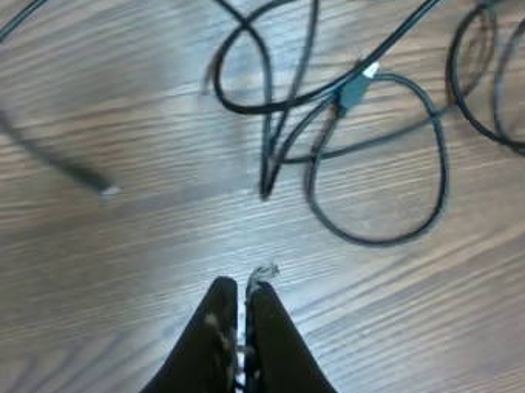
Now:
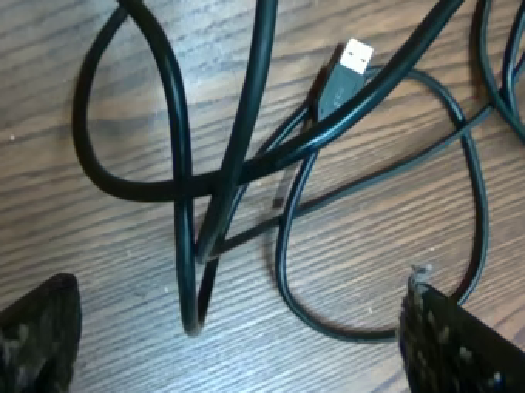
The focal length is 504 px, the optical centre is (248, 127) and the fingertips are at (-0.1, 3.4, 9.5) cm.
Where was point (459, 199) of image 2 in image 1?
[431, 164]
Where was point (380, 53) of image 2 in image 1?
[383, 67]
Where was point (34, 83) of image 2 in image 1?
[188, 66]
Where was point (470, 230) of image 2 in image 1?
[437, 185]
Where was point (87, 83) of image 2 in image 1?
[218, 67]
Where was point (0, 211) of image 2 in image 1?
[161, 134]
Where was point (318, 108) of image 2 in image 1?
[341, 98]
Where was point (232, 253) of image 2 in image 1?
[285, 173]
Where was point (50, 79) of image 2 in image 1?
[196, 65]
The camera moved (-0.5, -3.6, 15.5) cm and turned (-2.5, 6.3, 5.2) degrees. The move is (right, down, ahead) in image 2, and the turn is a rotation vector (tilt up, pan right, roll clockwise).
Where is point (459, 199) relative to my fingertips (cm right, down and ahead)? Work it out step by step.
Match in image 1: (431, 164)
Lens distortion: small
Corrected for the turn = (431, 164) rotated by (2.5, -6.3, -5.2) degrees = (372, 127)
Disparity in x = 372 - 459 = -87 px
Pixels from centre = 372 - 248 = 124 px
Depth = (focal length × move right - pixels from centre × move ahead) / disparity = (504 × (-0.5) - 124 × 15.5) / (-87) = (-252 - 1922) / (-87) = -2174 / (-87) = 25.0 cm
Right of the camera = (x - centre x) × depth / focal length = (459 - 248) × 25.0 / 504 = 10.5 cm
Down from the camera = (y - centre y) × depth / focal length = (199 - 127) × 25.0 / 504 = 3.6 cm
Offset = (right, down, depth) - fingertips = (10.5, 3.6, 25.0) - (-0.1, 3.4, 9.5) = (10.6, 0.2, 15.5) cm
Would the fingertips close on that exact spot? no
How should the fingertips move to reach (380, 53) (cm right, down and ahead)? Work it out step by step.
Match in image 1: (383, 67)
Lens distortion: small
Corrected for the turn = (383, 67) rotated by (2.5, -6.3, -5.2) degrees = (319, 37)
Disparity in x = 319 - 380 = -61 px
Pixels from centre = 319 - 248 = 71 px
Depth = (focal length × move right - pixels from centre × move ahead) / disparity = (504 × (-0.5) - 71 × 15.5) / (-61) = (-252 - 1100.5) / (-61) = -1352.5 / (-61) = 22.2 cm
Right of the camera = (x - centre x) × depth / focal length = (380 - 248) × 22.2 / 504 = 5.8 cm
Down from the camera = (y - centre y) × depth / focal length = (53 - 127) × 22.2 / 504 = -3.3 cm
Offset = (right, down, depth) - fingertips = (5.8, -3.3, 22.2) - (-0.1, 3.4, 9.5) = (5.9, -6.7, 12.7) cm
Would the fingertips close on that exact spot? no
